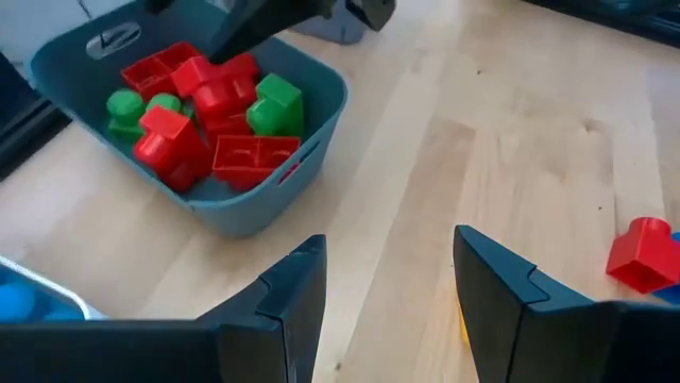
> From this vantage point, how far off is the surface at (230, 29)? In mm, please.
199 mm
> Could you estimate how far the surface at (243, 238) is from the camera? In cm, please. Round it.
27 cm
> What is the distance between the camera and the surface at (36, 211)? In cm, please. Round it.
26 cm
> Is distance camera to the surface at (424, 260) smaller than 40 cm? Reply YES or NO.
YES
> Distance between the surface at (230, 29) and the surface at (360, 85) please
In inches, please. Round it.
7 in
